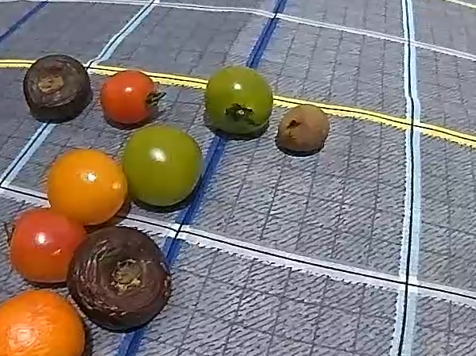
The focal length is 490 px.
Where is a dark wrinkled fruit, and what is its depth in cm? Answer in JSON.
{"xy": [118, 276], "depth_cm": 17.9}
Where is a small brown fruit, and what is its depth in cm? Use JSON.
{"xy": [303, 129], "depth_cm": 23.6}
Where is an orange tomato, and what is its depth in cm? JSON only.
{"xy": [87, 190], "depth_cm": 20.3}
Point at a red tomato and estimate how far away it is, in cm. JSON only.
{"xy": [43, 240], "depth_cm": 18.8}
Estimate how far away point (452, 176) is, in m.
0.236
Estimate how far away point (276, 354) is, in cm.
18.1
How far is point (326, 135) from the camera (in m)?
0.241
